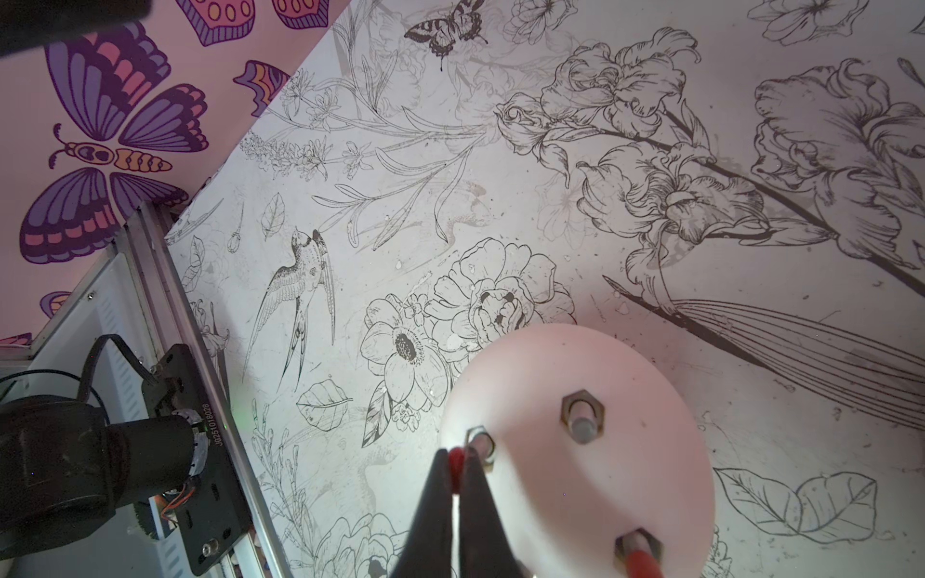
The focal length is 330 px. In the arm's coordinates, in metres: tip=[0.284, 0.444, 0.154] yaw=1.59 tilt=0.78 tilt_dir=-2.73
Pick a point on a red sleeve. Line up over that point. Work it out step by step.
Red sleeve: at (455, 459)
Going straight down, the gripper lands at: (481, 448)
Error right in the image ~ 0.001 m
Error up in the image ~ 0.003 m
Image right, in the arm's axes = (cos(yaw), sin(yaw)) = (cos(1.59), sin(1.59)) = (-0.019, 1.000)
Image up, in the arm's axes = (-sin(yaw), cos(yaw)) = (-1.000, -0.019)
Move = error right * image right + error up * image up = 0.001 * (-0.019, 1.000) + 0.003 * (-1.000, -0.019) = (-0.003, 0.001) m
Target = tip + move = (0.284, 0.444) + (-0.003, 0.001) = (0.281, 0.445) m
Distance to move = sqrt((-0.003)**2 + 0.001**2) = 0.003 m
Already lined up (within 0.02 m)? 0.003 < 0.02, so yes
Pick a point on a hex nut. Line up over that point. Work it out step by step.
Hex nut: at (568, 405)
Going straight down, the gripper lands at: (481, 448)
Error right in the image ~ 0.031 m
Error up in the image ~ 0.015 m
Image right, in the arm's axes = (cos(yaw), sin(yaw)) = (cos(1.59), sin(1.59)) = (-0.019, 1.000)
Image up, in the arm's axes = (-sin(yaw), cos(yaw)) = (-1.000, -0.019)
Move = error right * image right + error up * image up = 0.031 * (-0.019, 1.000) + 0.015 * (-1.000, -0.019) = (-0.016, 0.031) m
Target = tip + move = (0.284, 0.444) + (-0.016, 0.031) = (0.268, 0.475) m
Distance to move = sqrt((-0.016)**2 + 0.031**2) = 0.035 m
Already lined up (within 0.02 m)? 0.035 >= 0.02, so no
